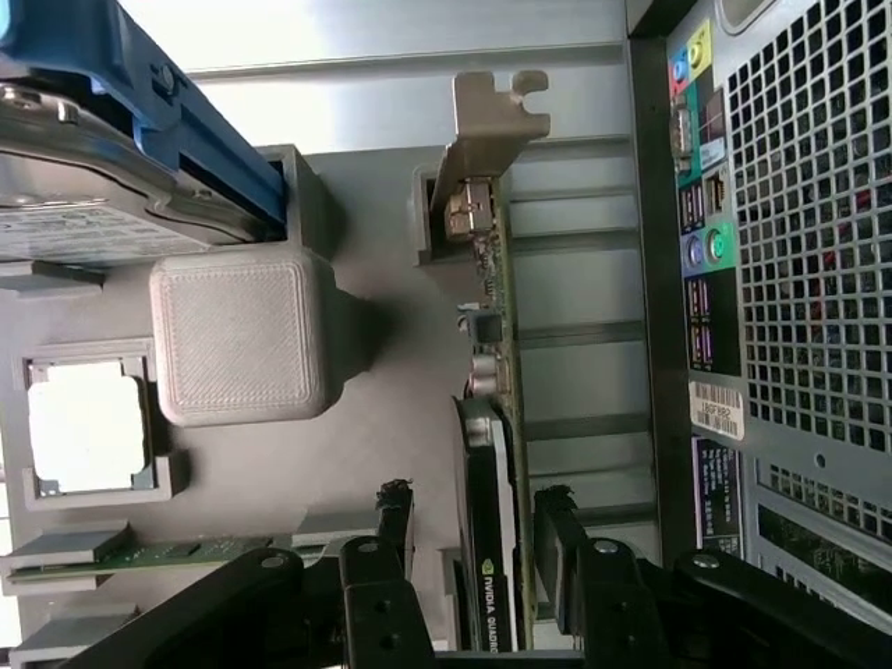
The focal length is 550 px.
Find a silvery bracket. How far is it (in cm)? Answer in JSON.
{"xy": [491, 123], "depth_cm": 10.8}
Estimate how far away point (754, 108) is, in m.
0.165
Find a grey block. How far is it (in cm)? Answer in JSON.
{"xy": [244, 335], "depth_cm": 8.8}
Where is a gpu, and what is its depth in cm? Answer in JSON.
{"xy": [491, 418], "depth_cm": 15.8}
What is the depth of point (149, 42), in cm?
10.0
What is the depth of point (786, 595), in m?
0.088
